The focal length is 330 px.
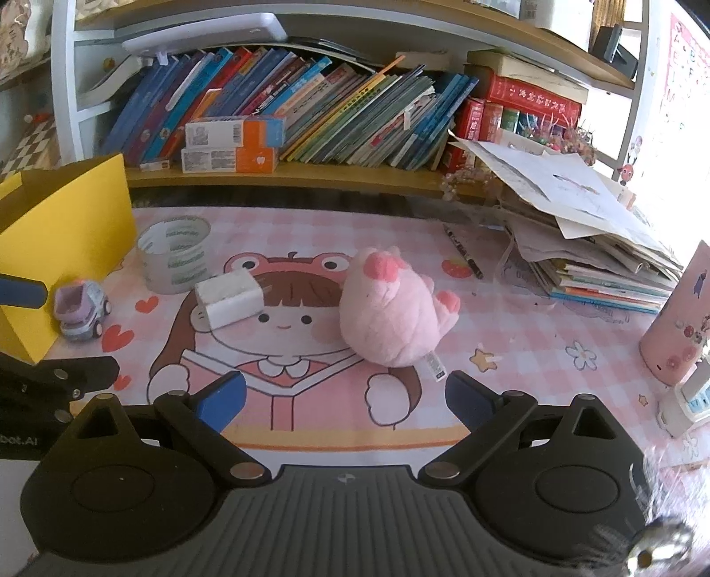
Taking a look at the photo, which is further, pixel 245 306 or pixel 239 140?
pixel 239 140

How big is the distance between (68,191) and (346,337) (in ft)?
0.941

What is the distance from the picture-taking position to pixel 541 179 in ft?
0.989

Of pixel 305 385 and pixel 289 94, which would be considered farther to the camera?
pixel 289 94

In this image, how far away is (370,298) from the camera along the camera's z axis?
20.8cm

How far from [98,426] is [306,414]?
16.0 cm

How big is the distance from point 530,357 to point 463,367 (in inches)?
2.94

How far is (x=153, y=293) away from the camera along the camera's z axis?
0.288 metres

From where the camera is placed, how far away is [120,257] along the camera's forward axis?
32.3 centimetres

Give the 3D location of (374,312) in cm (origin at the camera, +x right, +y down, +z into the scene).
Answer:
(2.0, 1.1, 20.8)

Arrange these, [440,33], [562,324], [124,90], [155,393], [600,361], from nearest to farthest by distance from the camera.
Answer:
[155,393] < [600,361] < [562,324] < [124,90] < [440,33]

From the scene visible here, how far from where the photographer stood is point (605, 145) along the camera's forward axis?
41.3 centimetres

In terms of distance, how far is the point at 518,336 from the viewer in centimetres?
28.9

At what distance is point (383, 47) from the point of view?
49.5 centimetres

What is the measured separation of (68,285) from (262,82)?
0.380 meters

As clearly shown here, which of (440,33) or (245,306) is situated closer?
(245,306)

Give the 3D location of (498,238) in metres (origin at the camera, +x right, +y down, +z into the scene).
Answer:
(0.225, -0.082, 0.440)

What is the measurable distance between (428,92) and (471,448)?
0.511m

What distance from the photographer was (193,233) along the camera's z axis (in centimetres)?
33.4

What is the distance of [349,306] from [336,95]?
0.372 metres

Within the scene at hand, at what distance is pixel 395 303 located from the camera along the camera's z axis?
20.8 cm

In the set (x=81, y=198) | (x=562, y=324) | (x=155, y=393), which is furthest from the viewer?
(x=562, y=324)

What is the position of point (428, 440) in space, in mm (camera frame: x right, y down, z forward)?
(58, 98, 202)
